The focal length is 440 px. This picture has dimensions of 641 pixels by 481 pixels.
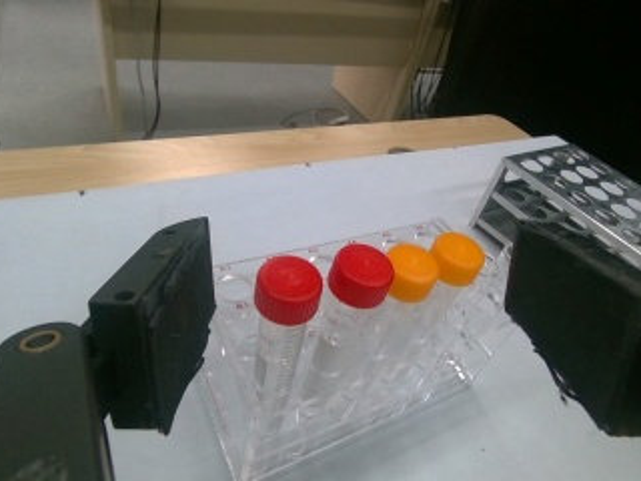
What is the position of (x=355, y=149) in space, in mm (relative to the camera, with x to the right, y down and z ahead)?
(41, -107, 511)

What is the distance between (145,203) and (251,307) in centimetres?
18.8

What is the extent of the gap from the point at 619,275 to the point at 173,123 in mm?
1886

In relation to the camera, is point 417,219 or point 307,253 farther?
point 417,219

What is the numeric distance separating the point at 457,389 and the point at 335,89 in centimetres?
228.6

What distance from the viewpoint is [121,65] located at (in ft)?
5.197

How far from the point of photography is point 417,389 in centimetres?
25.0

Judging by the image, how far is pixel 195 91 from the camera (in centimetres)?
203.5

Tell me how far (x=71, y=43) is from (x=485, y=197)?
99.37 inches

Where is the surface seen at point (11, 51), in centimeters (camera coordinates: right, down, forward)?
(-146.2, -89.4, 202.1)

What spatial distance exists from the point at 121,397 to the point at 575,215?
333mm

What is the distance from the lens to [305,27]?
5.008 feet

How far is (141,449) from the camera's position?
0.207m

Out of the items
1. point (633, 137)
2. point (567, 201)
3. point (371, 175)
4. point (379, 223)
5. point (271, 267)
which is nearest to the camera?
point (271, 267)

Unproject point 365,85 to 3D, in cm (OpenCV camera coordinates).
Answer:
(21.3, -73.8, 206.6)

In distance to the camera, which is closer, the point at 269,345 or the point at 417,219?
the point at 269,345

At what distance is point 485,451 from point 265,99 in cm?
205.8

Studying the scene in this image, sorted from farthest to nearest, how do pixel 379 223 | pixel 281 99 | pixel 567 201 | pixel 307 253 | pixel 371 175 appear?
1. pixel 281 99
2. pixel 371 175
3. pixel 379 223
4. pixel 567 201
5. pixel 307 253

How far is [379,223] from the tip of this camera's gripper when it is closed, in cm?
27.2

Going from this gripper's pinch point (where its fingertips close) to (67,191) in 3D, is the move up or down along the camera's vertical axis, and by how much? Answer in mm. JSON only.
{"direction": "up", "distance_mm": 43}

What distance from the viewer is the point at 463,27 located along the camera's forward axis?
1353mm

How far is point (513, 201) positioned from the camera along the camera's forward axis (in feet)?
1.194

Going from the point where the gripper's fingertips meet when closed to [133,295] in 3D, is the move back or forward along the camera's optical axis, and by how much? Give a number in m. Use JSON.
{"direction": "back", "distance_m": 0.044}

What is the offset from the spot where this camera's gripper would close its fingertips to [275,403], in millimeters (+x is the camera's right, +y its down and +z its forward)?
(-26, 60, 52)

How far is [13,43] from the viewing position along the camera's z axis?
2088mm

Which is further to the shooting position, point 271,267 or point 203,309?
point 271,267

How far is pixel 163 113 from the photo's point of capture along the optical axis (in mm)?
1812
